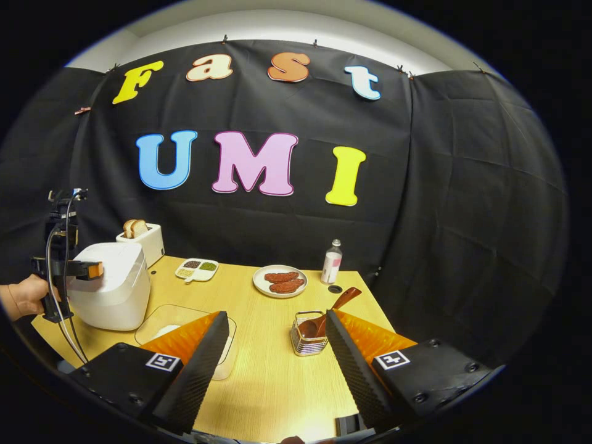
The distance of the light wood-grain counter at column 263, row 370 from the point at column 194, row 289 is about 392 millimeters.
The depth of the light wood-grain counter at column 263, row 370 is 299 millimeters.
Looking through the camera, the point at column 156, row 288 is about 515 millimeters away.
From the viewpoint of this photo, the point at column 303, row 209 is 858 millimeters away.
The camera is separated from the point at column 194, row 289 by 559 millimeters.
Comparing the point at column 110, row 212 and the point at column 310, row 351, the more distant object is the point at column 110, row 212.
The point at column 356, row 161 is at a depth of 837 millimeters.
